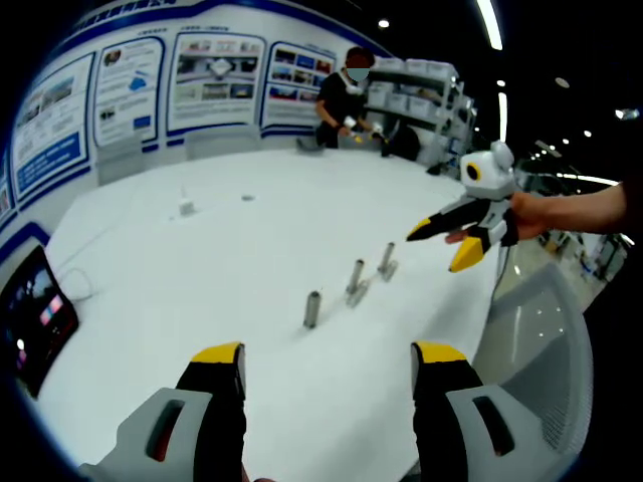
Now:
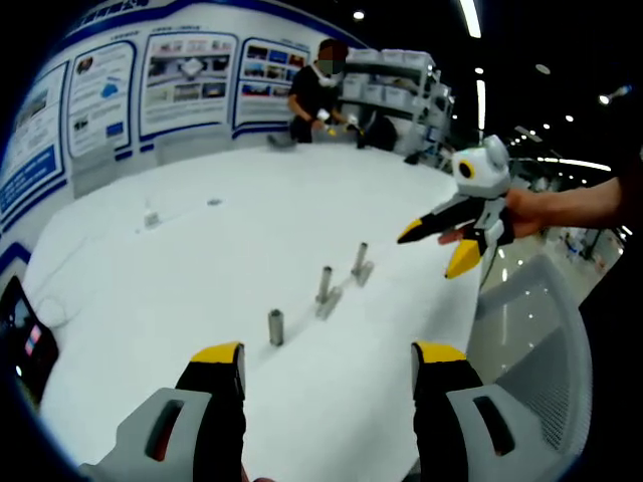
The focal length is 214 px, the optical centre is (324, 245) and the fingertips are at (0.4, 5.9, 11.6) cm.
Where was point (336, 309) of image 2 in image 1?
[364, 299]
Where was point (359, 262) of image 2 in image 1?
[385, 260]
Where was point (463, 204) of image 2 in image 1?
[470, 205]
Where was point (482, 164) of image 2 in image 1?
[488, 166]
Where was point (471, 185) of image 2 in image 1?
[478, 187]
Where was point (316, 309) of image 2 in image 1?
[347, 298]
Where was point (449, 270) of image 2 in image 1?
[453, 265]
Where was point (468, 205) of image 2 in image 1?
[475, 206]
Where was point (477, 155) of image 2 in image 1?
[484, 158]
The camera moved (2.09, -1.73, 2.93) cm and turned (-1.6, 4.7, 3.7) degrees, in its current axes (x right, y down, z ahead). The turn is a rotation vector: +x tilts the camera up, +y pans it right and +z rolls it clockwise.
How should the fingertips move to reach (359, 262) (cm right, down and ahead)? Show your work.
In image 1: (385, 260)
Lens distortion: small
With the camera's turn undone = (385, 260) rotated by (1.6, -4.7, -3.7) degrees = (367, 250)
Disparity in y = 250 - 262 = -12 px
Pixels from centre = 250 - 245 = 5 px
Depth = (focal length · move down - pixels from centre · move ahead) / disparity = (214 · (-1.73) - 5 · 2.93) / (-12) = (-370.22 - 14.65) / (-12) = -384.87 / (-12) = 32.1 cm
Right of the camera = (x - centre x) · depth / focal length = (359 - 324) · 32.1 / 214 = 5.2 cm
Down from the camera = (y - centre y) · depth / focal length = (262 - 245) · 32.1 / 214 = 2.6 cm
Offset = (right, down, depth) - fingertips = (5.2, 2.6, 32.1) - (0.4, 5.9, 11.6) = (4.8, -3.3, 20.5) cm
Between the fingers? no
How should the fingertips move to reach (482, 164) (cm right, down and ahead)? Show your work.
In image 1: (488, 166)
Lens distortion: too large to triangulate
Depth ≈ 19.5 cm
Right of the camera ≈ 19.4 cm
Down from the camera ≈ -10.1 cm
Offset = (right, down, depth) - fingertips = (19.4, -10.1, 19.5) - (0.4, 5.9, 11.6) = (19.0, -16.0, 7.9) cm
Between the fingers? no
